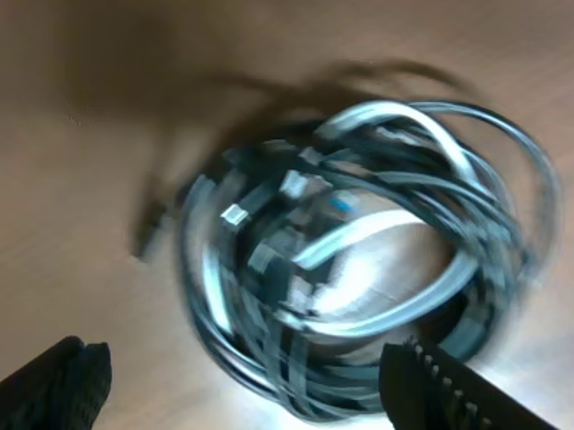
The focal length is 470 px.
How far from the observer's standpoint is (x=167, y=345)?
202mm

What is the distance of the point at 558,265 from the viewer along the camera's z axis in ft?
0.702

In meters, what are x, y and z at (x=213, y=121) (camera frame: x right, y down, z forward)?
(-0.030, -0.038, 0.186)

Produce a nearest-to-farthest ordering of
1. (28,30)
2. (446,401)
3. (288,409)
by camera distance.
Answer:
(446,401) < (28,30) < (288,409)

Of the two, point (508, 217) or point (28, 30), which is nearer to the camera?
point (28, 30)

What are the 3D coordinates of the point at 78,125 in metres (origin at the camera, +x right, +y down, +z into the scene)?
(-0.084, -0.036, 0.181)

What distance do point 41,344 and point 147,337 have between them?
0.153ft

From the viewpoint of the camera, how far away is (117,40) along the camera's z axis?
17.6cm

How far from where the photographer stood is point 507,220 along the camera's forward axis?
194 millimetres

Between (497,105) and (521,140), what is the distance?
0.059 ft

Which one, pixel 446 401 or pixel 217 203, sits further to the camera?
pixel 217 203

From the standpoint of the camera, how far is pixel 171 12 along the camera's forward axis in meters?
0.176

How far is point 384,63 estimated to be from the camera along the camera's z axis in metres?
0.189

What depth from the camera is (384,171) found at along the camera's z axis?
176 millimetres

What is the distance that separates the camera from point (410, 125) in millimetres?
176

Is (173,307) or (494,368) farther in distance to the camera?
(494,368)

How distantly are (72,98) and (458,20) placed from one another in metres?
0.157

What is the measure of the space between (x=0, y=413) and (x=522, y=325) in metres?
0.214

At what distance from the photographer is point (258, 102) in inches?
7.35

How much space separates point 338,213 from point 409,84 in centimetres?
6.0

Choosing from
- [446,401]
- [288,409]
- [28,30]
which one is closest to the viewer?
[446,401]

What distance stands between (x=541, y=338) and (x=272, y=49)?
0.174 metres

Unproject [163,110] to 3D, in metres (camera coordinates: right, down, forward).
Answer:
(-0.050, -0.042, 0.183)
